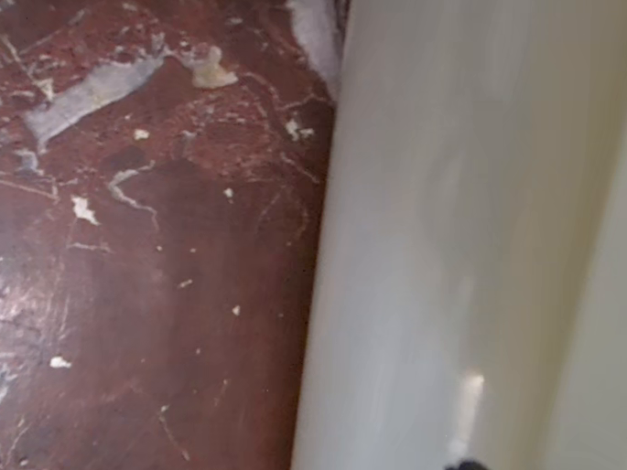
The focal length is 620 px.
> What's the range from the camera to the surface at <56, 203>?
about 13.5 centimeters
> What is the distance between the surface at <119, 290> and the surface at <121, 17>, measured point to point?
about 6.4 centimeters
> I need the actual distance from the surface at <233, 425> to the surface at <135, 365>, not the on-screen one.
about 3.9 centimeters
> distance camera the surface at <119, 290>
about 15.3 centimeters
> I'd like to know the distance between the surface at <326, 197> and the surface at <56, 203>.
about 7.1 centimeters
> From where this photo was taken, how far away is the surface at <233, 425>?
about 19.0 centimeters
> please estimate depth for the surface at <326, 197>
about 17.1 centimeters
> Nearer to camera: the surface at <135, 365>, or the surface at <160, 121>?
the surface at <160, 121>
